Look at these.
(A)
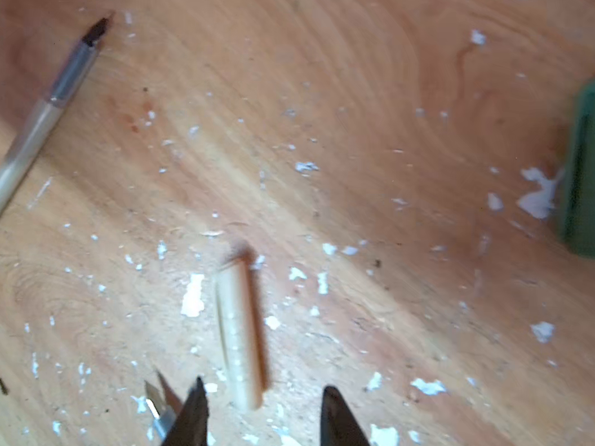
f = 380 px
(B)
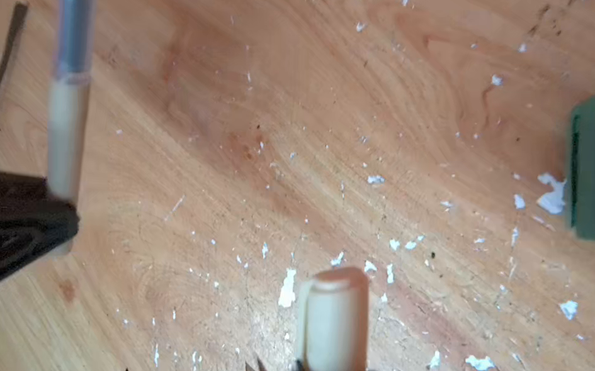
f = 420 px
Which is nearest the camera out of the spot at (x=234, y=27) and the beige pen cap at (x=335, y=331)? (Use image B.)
The beige pen cap at (x=335, y=331)
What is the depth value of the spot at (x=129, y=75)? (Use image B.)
Approx. 31.3 cm
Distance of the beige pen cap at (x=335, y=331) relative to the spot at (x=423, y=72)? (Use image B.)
Approx. 16.2 cm
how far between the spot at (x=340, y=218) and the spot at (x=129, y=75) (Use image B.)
Approx. 19.0 cm
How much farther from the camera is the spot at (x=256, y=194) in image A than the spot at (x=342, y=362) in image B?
7.3 cm
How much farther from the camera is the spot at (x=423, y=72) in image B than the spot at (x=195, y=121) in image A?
5.2 cm
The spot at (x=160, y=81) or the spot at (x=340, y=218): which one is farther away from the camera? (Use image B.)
The spot at (x=160, y=81)
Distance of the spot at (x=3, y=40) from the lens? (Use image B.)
Approx. 38.9 cm
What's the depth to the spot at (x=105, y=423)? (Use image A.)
Approx. 18.9 cm
